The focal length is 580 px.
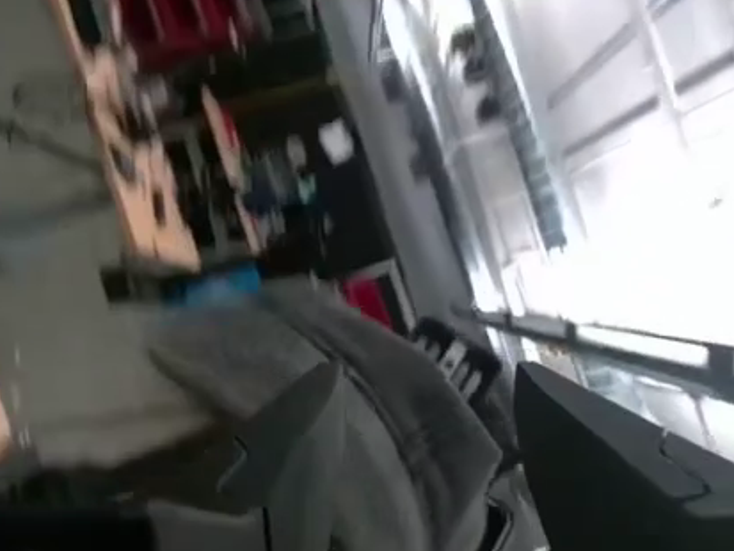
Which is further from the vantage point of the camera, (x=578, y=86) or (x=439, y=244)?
(x=439, y=244)

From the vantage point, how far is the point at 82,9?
77.27 inches

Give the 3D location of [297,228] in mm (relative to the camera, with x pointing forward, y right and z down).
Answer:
(5009, -598, -405)

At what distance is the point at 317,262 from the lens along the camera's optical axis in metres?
5.04

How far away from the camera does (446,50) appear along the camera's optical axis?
4905mm

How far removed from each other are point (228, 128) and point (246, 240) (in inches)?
40.98

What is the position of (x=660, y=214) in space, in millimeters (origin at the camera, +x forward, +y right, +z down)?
(3252, 1679, -351)

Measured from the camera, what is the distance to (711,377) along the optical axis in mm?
1812

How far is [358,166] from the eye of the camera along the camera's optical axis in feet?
17.11

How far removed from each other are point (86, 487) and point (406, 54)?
5065 millimetres

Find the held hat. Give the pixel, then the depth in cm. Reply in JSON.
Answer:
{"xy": [333, 413], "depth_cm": 8.9}

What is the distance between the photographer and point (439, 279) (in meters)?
5.30

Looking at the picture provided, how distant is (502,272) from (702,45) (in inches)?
99.45

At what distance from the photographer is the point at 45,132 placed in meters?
3.35

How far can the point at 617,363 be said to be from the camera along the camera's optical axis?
8.460 feet

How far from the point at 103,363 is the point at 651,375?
275.6cm

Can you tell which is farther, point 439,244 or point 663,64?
point 439,244

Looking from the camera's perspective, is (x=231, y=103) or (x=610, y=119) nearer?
(x=610, y=119)
